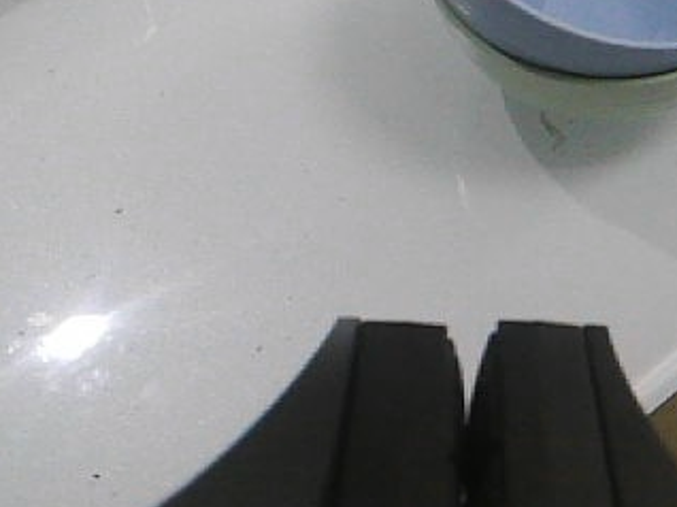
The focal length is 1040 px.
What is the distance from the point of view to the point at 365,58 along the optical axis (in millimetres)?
412

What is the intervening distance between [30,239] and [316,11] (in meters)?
0.140

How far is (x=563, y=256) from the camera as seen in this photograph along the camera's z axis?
0.358 meters

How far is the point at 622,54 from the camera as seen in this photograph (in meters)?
0.303

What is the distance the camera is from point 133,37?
43.5 centimetres

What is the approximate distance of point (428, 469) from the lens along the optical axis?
3.59 inches

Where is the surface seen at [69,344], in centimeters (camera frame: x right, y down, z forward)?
(-9.0, 3.0, 37.6)

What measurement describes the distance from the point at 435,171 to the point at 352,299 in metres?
0.058

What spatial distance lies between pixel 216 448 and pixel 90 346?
60mm

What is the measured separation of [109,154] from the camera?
41.0cm

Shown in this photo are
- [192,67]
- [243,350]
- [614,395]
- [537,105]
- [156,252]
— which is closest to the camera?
[614,395]

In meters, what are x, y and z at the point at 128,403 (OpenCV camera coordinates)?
(-0.068, 0.048, 0.362)

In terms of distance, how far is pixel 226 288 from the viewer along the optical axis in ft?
1.230

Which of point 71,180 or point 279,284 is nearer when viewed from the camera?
point 279,284

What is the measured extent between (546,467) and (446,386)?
0.018m

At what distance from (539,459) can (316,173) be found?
304mm

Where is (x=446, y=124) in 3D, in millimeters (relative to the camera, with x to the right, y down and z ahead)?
(40, -49, 391)

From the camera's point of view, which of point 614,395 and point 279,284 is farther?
point 279,284

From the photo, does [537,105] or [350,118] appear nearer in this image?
[537,105]

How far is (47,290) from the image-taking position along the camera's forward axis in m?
0.387

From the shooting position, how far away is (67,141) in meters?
0.416

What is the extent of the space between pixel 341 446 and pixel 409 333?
0.93 inches

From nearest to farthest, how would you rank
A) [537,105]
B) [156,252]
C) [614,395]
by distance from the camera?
[614,395], [537,105], [156,252]
